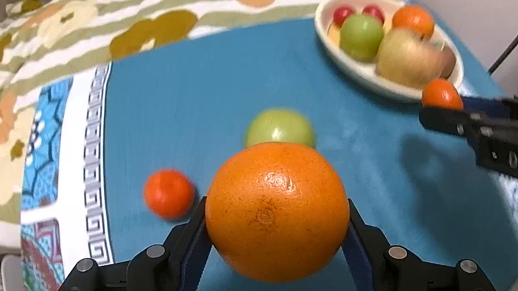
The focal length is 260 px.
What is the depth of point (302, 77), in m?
0.269
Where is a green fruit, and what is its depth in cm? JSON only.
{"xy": [275, 124], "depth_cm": 17.9}
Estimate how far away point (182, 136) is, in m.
0.226
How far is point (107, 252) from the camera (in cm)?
16.5
